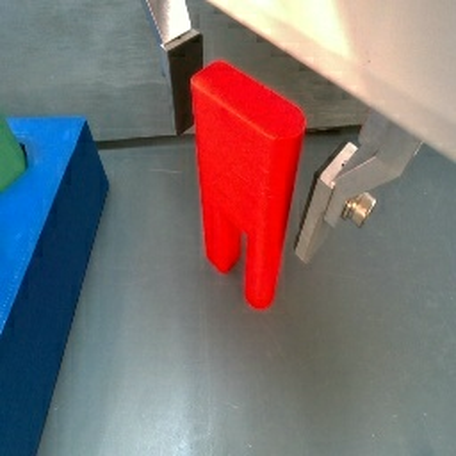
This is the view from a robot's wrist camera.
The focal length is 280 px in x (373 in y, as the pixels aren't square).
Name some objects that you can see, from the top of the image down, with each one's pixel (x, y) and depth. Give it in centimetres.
- red plastic block: [248, 136], 10.8 cm
- blue box: [50, 214], 15.7 cm

